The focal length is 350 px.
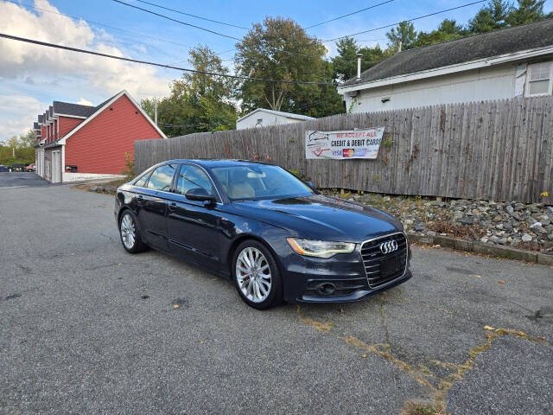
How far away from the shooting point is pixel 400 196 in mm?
8477

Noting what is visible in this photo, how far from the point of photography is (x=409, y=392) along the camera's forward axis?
2195mm

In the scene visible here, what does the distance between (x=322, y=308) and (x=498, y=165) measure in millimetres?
5507

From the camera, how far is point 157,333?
2.93 metres

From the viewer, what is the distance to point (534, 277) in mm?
4461

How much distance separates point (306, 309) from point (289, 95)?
41811mm

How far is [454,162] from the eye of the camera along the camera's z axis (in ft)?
24.3

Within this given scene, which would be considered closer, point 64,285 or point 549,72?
point 64,285

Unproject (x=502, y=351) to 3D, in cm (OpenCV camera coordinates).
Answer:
(174, 110, 267)

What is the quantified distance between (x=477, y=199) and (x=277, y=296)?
5.77 meters

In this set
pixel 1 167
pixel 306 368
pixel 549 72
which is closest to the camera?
pixel 306 368

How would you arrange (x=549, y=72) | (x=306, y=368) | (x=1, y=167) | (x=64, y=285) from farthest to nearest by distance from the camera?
(x=1, y=167), (x=549, y=72), (x=64, y=285), (x=306, y=368)

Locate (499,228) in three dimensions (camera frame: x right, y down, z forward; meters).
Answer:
(3.90, 0.37, 6.07)

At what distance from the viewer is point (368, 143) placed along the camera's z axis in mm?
8789

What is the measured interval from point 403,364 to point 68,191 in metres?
19.2

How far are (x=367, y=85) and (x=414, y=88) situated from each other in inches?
71.5

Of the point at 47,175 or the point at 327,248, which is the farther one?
the point at 47,175

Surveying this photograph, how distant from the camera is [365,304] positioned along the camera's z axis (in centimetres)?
351

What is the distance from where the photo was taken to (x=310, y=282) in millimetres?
3004

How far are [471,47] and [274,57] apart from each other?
29310 millimetres

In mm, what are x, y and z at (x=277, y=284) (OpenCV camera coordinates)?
(12, 692, 3148)

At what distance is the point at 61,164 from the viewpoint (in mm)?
27266

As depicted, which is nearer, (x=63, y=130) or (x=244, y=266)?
(x=244, y=266)
